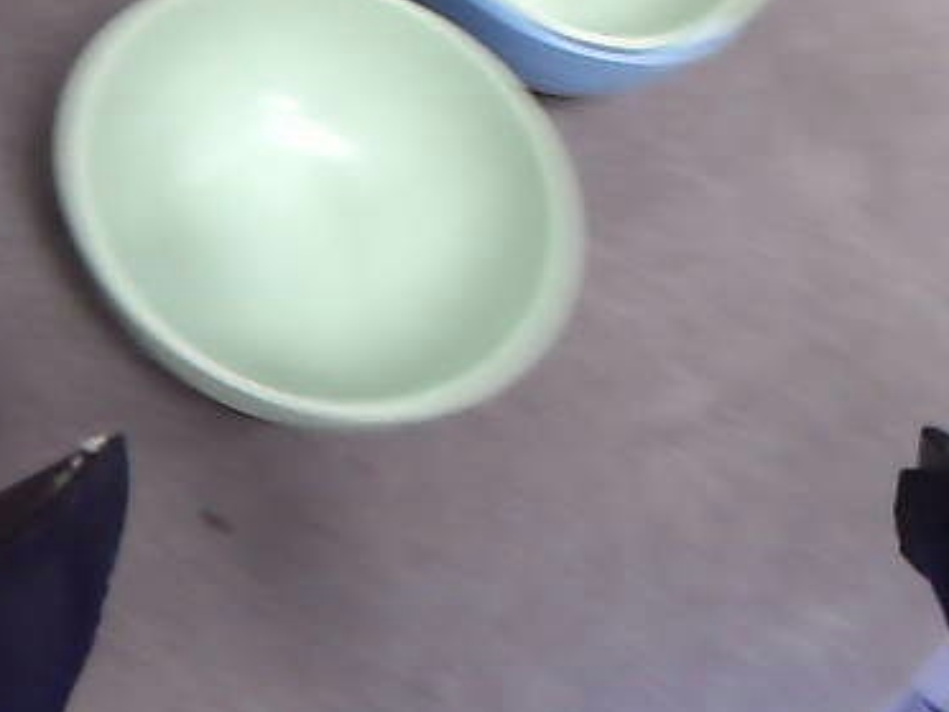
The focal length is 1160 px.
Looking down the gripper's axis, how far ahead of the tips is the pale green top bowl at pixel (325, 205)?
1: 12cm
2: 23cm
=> 2
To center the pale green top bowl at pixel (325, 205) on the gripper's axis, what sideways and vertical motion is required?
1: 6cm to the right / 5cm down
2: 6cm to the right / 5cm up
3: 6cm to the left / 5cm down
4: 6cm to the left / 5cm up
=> 3
